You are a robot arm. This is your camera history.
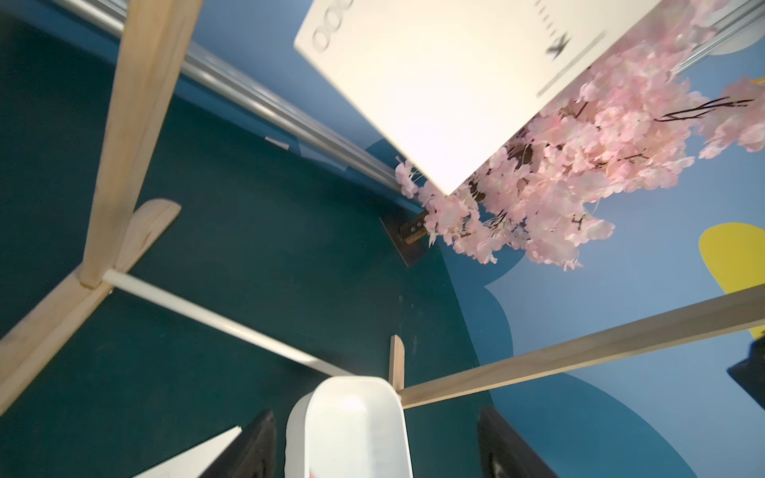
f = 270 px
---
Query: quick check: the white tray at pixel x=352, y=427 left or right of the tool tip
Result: left
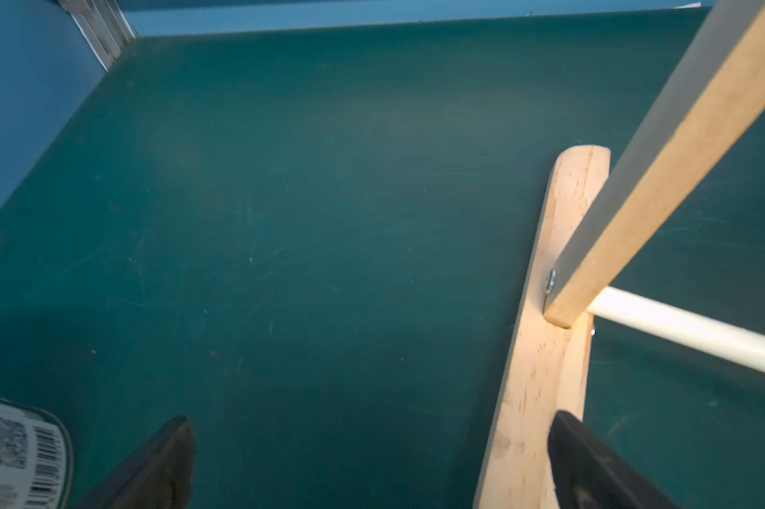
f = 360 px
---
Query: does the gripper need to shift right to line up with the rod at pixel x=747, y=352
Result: yes
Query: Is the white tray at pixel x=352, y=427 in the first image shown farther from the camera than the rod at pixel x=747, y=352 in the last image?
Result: yes
